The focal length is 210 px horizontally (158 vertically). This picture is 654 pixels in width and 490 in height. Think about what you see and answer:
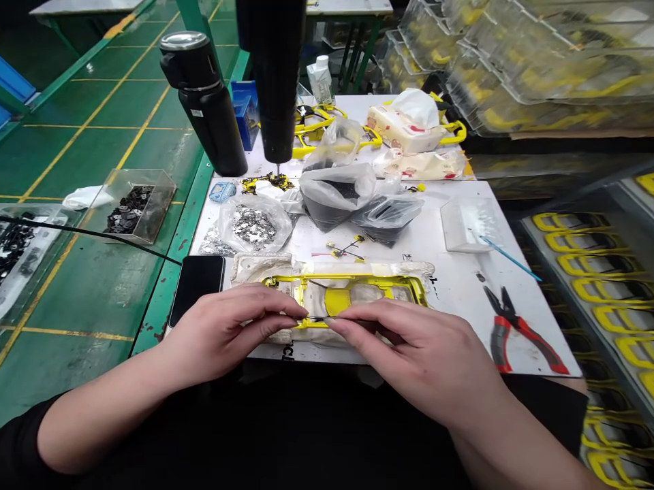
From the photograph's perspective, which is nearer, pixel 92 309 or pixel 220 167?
pixel 92 309

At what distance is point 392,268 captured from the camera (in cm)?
39.6

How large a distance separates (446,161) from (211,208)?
1.701 feet

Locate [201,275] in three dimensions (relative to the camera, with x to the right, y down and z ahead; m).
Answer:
(-0.213, 0.069, 0.330)

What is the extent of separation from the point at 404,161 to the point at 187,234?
493mm

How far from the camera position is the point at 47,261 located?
31.6cm

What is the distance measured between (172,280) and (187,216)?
0.183m

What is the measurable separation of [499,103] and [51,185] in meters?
1.067

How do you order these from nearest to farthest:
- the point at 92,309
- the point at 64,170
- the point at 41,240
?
the point at 92,309 → the point at 41,240 → the point at 64,170

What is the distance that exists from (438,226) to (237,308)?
0.439m

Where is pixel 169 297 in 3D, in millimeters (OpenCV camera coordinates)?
(-274, 122, 323)

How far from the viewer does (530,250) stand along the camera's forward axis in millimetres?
1044

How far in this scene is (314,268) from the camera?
37.2 cm

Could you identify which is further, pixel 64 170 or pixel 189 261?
pixel 64 170

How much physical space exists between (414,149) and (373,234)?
310 mm

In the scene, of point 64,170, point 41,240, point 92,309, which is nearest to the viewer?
point 92,309

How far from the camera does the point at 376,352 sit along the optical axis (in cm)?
19.0

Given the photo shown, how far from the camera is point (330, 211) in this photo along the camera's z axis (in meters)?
0.402

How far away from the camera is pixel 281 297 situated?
19.4cm

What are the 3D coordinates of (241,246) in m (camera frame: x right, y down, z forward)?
(-0.149, 0.004, 0.353)

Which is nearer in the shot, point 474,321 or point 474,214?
point 474,321

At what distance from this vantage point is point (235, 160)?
0.429m

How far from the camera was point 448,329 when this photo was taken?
179 millimetres
